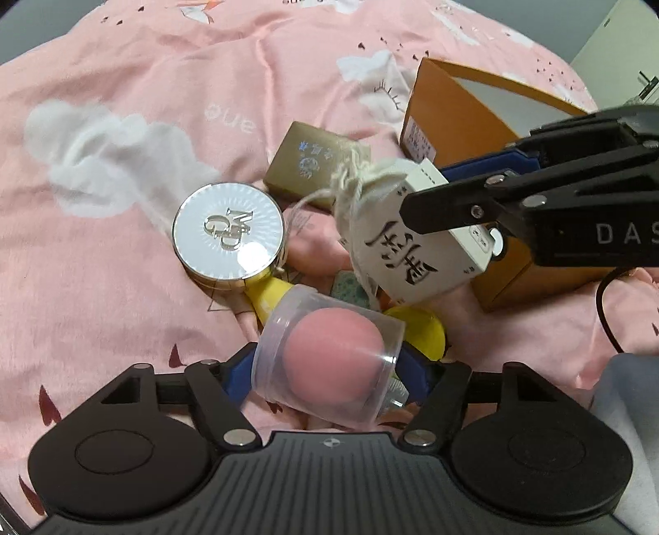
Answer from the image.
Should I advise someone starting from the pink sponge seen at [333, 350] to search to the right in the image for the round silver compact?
no
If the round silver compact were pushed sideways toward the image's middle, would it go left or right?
right
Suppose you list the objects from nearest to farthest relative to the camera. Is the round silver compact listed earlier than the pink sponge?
no
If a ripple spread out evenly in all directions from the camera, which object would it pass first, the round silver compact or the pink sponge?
the pink sponge
